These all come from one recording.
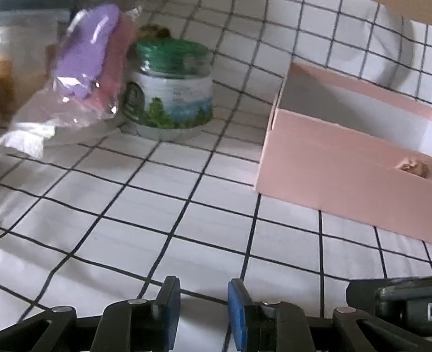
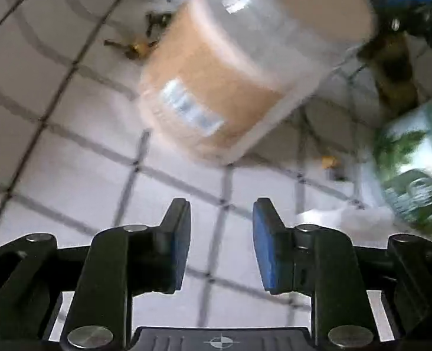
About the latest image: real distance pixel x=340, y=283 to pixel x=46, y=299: 5.6 cm
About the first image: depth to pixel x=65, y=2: 33.8 cm
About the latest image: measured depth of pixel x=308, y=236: 10.2 cm
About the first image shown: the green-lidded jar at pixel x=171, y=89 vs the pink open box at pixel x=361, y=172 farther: The green-lidded jar
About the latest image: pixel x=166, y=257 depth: 10.1 cm
